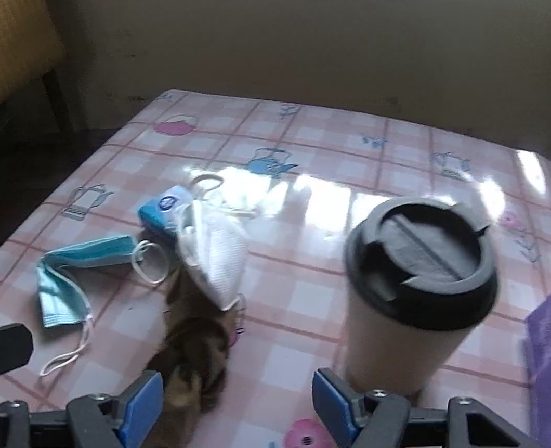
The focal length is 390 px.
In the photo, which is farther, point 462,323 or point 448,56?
point 448,56

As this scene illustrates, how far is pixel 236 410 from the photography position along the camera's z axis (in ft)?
0.740

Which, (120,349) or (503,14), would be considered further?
(503,14)

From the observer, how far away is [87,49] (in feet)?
3.354

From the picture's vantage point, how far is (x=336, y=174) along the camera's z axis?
41.3cm

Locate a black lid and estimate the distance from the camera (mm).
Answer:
[417,289], 154 mm

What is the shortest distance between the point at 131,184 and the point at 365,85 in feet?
2.602

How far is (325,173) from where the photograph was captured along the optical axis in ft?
1.362

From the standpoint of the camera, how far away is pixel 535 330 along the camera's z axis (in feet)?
0.781

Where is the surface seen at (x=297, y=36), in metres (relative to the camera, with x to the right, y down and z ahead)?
(0.067, -0.498, 0.943)

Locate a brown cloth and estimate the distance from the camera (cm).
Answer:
(194, 367), 21.9 cm

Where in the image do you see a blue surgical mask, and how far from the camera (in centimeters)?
(61,297), 27.8 centimeters

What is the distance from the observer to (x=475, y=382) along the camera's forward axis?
9.18 inches

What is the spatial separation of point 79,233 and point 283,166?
22.4cm

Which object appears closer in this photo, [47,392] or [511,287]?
[47,392]

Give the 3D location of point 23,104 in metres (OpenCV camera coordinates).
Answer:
(-0.862, -0.461, 1.116)

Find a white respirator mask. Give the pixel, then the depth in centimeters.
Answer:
(214, 252), 23.3 centimeters

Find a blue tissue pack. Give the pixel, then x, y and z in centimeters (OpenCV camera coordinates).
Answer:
[162, 210], at (-9.9, -1.3, 33.3)

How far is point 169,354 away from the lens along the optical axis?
8.85 inches

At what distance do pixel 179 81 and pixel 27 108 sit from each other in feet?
1.899

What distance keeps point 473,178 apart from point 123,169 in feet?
1.341

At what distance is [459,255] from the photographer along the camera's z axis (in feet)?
0.568
